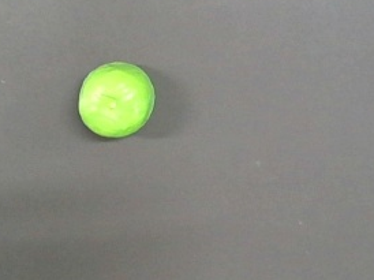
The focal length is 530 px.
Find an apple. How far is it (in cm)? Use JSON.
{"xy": [115, 100], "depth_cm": 50.3}
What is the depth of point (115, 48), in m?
0.562
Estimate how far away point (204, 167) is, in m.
0.587
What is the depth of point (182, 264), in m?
0.609
